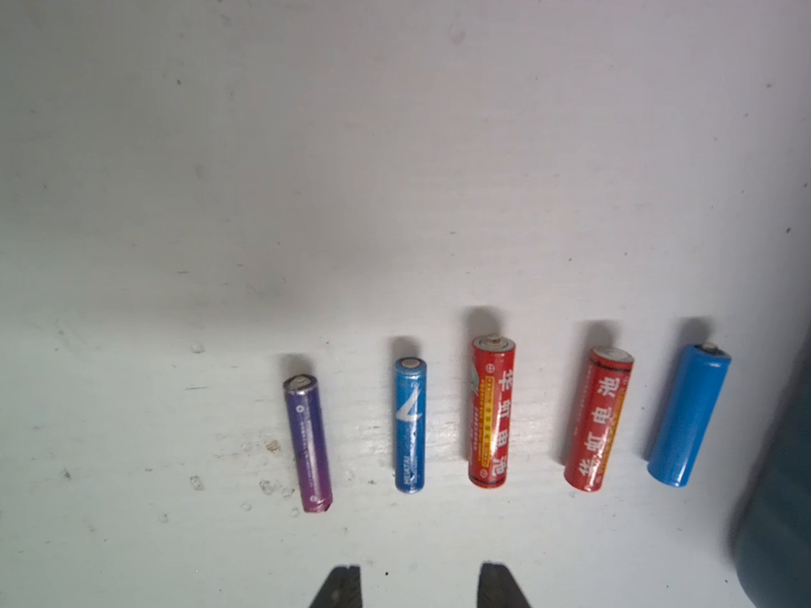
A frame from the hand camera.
Input: How far above or below the gripper's pointing line is the blue-capped battery at column 704, row 362 in the wrist camera image? Use centimeters. Roughly is fine. Reply in plain English.
Output: In gripper coordinates, the vertical delta from the gripper's pointing axis to the blue-capped battery at column 704, row 362 is 2 cm up.
Input: How much reach is still needed along the approach axis to get level with the blue-capped battery at column 704, row 362? Use centimeters. Roughly is fine. Reply in plain English.
Output: The forward distance from the fingertips along the tool axis to the blue-capped battery at column 704, row 362 is 6 cm.
Input: What forward distance along the gripper's pointing direction separates the fingertips from the slim purple cylindrical battery at column 300, row 386? Use centimeters. Roughly is fine. Reply in plain English.
Output: Looking down the gripper's axis, the fingertips are behind the slim purple cylindrical battery at column 300, row 386 by 4 cm.
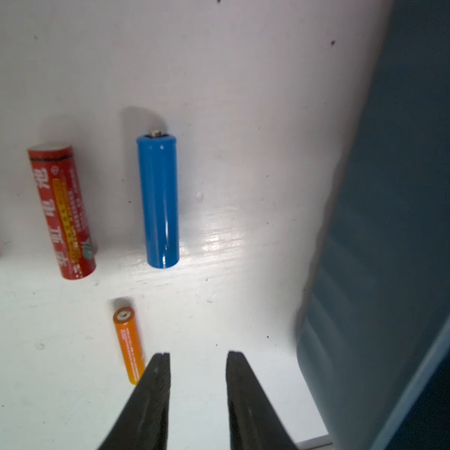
Input: How far above or below the gripper's pointing line is the blue battery at column 155, row 144 in the wrist camera image? Use centimeters. Roughly is fine. Reply in plain English.
Output: In gripper coordinates, the vertical delta from the gripper's pointing axis to the blue battery at column 155, row 144 is 7 cm up.
Input: How much reach is still needed along the approach axis to get level with the blue battery at column 155, row 144? Use centimeters. Roughly is fine. Reply in plain English.
Output: The forward distance from the fingertips along the tool axis to the blue battery at column 155, row 144 is 2 cm.
Input: What forward distance along the gripper's pointing direction separates the fingertips from the small orange battery at column 125, row 324? Use centimeters. Roughly is fine. Reply in plain English.
Output: Looking down the gripper's axis, the fingertips are behind the small orange battery at column 125, row 324 by 2 cm.
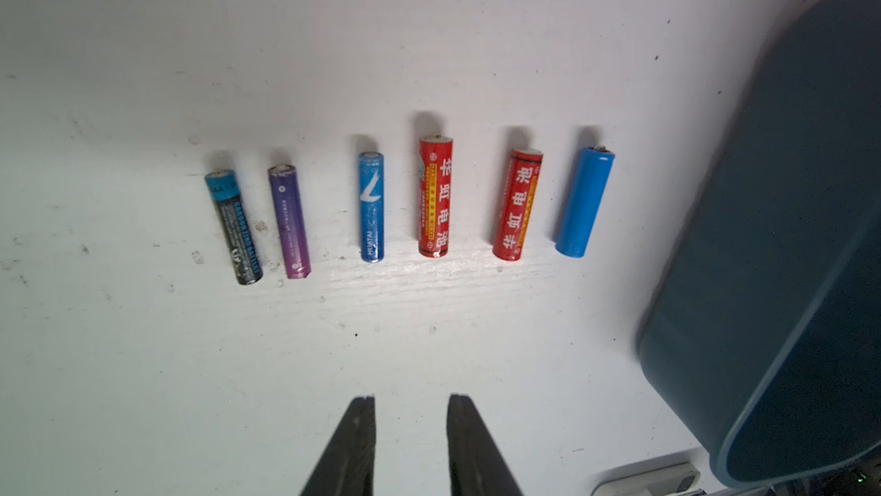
Input: How far above or below the gripper's pointing line is the red battery at column 525, row 158 in the wrist camera image? Use centimeters. Roughly is fine. Reply in plain English.
Output: In gripper coordinates, the vertical delta from the gripper's pointing axis to the red battery at column 525, row 158 is 4 cm up.
Input: How much reach is still needed along the approach axis to get level with the red battery at column 525, row 158? Use centimeters. Roughly is fine. Reply in plain English.
Output: The forward distance from the fingertips along the tool axis to the red battery at column 525, row 158 is 8 cm.
Input: What forward distance along the gripper's pointing direction separates the fingertips from the blue battery at column 594, row 166? Use centimeters. Roughly is fine. Reply in plain English.
Output: Looking down the gripper's axis, the fingertips are behind the blue battery at column 594, row 166 by 8 cm.
